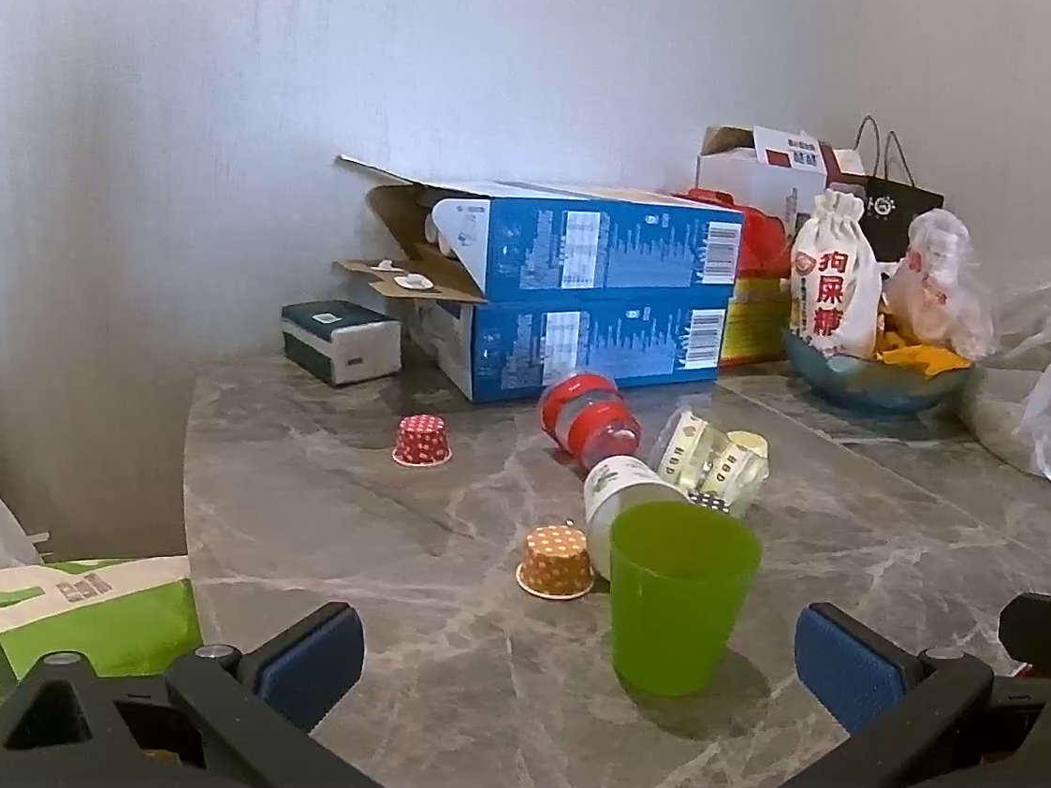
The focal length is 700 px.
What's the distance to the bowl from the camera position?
Somewhere near 711 mm.

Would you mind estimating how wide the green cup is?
63 mm

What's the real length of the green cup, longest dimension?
That's around 100 mm.

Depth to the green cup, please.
Roughly 320 mm.

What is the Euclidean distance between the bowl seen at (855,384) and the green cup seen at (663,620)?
It comes to 494 mm.

